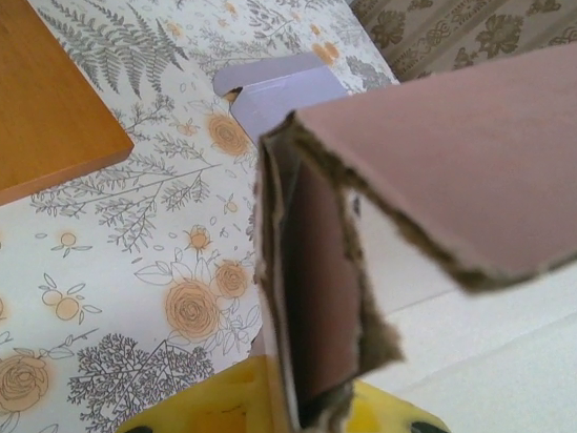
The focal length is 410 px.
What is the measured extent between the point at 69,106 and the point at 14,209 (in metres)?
0.077

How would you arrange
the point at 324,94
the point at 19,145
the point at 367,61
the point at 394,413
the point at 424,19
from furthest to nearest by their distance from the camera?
the point at 424,19 > the point at 367,61 > the point at 324,94 > the point at 19,145 > the point at 394,413

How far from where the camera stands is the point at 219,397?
0.071m

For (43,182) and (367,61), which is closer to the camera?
(43,182)

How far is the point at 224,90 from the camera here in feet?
1.306

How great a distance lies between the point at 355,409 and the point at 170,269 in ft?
0.733

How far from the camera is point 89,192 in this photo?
0.856ft

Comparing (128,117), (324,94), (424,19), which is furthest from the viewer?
(424,19)

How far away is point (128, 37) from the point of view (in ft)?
1.154

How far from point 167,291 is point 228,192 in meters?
0.109

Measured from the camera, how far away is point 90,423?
0.661 ft

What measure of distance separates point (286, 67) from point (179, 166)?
231 millimetres

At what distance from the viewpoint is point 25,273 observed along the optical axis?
0.703ft

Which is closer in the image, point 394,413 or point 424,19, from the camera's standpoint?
point 394,413

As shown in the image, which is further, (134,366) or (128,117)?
(128,117)

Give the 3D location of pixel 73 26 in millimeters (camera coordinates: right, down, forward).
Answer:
(-169, -149, 317)

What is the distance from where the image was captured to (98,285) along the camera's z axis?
23.7cm

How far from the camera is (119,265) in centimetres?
25.1

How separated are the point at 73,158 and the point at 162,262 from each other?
0.085 metres

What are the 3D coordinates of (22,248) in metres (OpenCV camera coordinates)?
(-0.147, 0.018, 0.219)

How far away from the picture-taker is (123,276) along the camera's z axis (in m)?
0.249

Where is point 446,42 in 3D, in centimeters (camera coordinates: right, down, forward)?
(27.9, -30.8, 74.1)

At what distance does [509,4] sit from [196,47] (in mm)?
545
